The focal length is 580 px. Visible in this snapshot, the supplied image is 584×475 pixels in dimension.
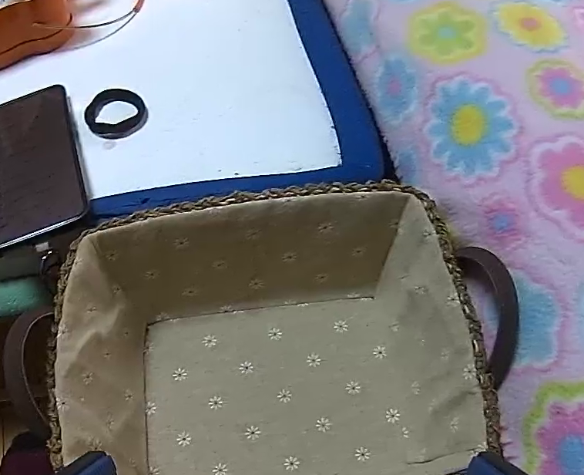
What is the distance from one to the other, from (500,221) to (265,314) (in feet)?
0.58

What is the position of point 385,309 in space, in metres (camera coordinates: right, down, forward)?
(0.065, 0.049, 0.394)

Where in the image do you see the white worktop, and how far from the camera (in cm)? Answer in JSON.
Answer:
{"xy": [213, 54], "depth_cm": 48.6}

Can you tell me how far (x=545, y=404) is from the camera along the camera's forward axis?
26.3 cm

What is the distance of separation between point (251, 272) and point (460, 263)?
139 mm

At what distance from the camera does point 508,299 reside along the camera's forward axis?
0.29 m

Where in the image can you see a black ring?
(114,111)

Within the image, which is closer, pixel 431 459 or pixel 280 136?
pixel 431 459

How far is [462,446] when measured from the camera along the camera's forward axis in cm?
28.2

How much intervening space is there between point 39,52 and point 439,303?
1.391 feet

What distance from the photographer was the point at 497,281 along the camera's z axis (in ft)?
0.97

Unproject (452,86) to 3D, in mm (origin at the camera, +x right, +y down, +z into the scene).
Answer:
(106, -103, 367)

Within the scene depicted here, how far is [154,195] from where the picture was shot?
38.1 centimetres

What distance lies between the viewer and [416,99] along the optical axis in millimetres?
388

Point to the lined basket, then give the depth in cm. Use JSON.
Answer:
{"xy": [452, 261], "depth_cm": 32.5}

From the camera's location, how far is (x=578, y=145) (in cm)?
31.1

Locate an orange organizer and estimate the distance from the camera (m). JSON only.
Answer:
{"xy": [5, 34], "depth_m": 0.460}

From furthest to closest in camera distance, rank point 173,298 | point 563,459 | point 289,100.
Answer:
1. point 289,100
2. point 173,298
3. point 563,459

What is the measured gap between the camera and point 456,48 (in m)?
0.38

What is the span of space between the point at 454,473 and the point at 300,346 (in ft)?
0.52

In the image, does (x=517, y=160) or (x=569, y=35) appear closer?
(x=517, y=160)
